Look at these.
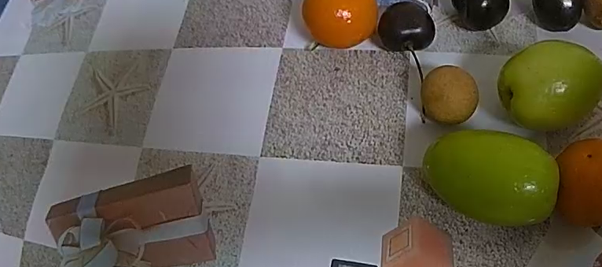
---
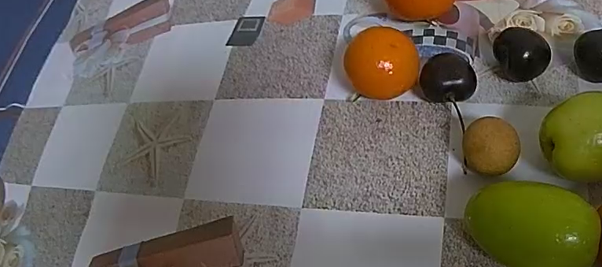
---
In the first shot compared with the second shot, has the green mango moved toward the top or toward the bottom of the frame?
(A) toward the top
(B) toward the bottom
A
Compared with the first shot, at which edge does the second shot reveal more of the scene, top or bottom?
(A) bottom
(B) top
B
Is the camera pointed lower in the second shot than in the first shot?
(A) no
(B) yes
A
